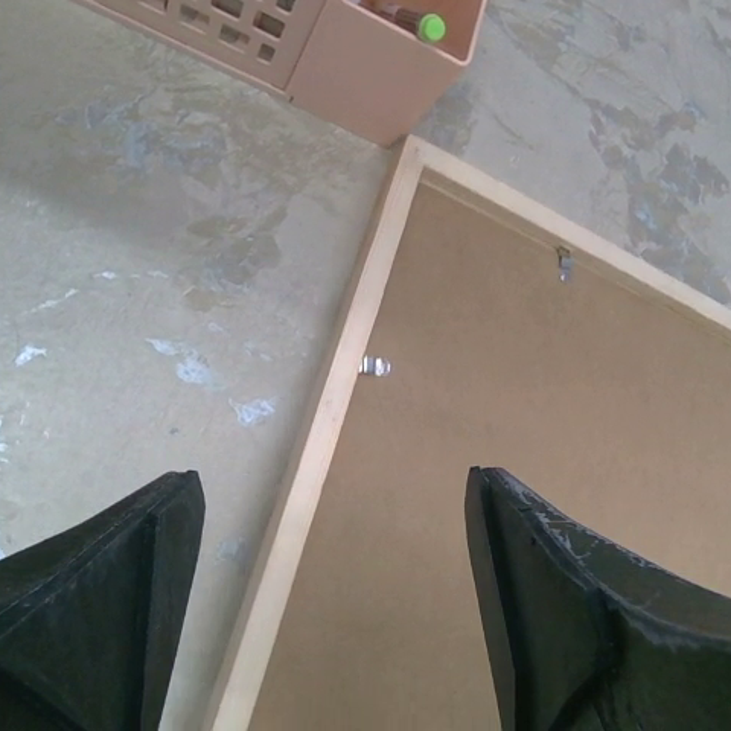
- Quick one: lateral offset from the jaws to the small metal clip near x=564, y=252?
1. 13.0 centimeters left 2. 13.0 centimeters right
- 2.
- what sideways move puts the gripper in line with the brown backing near x=561, y=381?
1. 12.4 centimeters left 2. 12.4 centimeters right
- 2.
- How far does the TCP still need to travel forward to reach the level of the small metal clip near x=564, y=252?
1. 25.3 centimeters 2. 81.8 centimeters 3. 45.5 centimeters
- 1.
- how far in front of the tool tip is the brown backing near x=561, y=381, along the approach
1. 18.3 centimeters 2. 37.3 centimeters
- 1.
